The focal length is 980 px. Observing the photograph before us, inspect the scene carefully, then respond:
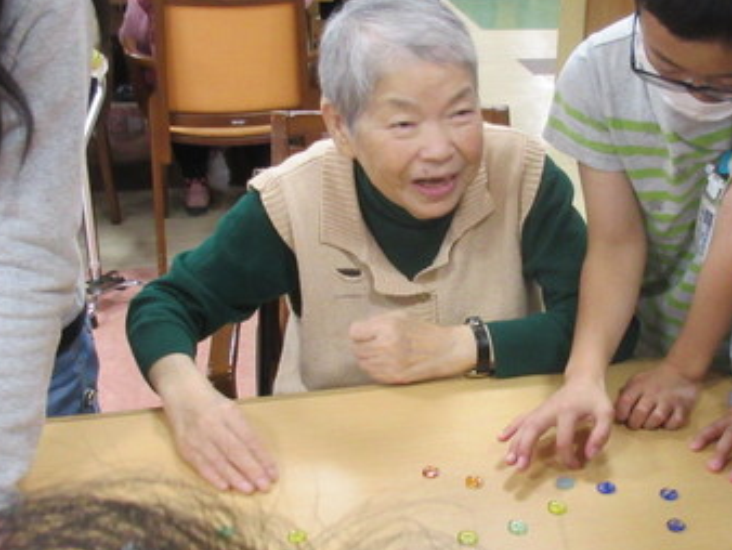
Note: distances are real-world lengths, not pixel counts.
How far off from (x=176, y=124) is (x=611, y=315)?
251 cm

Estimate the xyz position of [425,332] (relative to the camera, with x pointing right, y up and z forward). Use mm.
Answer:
(80, -77, 1302)

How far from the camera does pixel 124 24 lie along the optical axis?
3853 mm

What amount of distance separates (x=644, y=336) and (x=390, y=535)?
689mm

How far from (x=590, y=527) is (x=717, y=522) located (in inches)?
5.6

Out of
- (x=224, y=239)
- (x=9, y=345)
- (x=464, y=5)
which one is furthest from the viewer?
(x=464, y=5)

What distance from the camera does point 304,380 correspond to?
1.59 meters

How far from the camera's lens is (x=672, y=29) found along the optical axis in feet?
3.65

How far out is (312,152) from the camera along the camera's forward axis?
1.47 metres

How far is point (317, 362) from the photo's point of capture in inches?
60.3

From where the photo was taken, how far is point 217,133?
3474mm

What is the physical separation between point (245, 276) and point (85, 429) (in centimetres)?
34

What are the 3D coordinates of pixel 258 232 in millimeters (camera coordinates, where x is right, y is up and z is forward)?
(-154, 61, 1458)

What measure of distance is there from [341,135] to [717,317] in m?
0.58

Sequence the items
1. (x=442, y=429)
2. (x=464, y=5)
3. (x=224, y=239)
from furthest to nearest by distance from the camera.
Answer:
(x=464, y=5) > (x=224, y=239) > (x=442, y=429)

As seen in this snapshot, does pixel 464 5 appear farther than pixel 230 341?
Yes

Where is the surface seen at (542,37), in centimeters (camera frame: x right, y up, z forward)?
(121, 163, 666)

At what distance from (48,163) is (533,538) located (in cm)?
64

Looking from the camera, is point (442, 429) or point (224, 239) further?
point (224, 239)

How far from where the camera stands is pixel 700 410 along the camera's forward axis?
1235 millimetres

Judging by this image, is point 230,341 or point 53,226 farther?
point 230,341

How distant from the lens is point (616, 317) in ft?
4.36

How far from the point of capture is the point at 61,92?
1.06 m
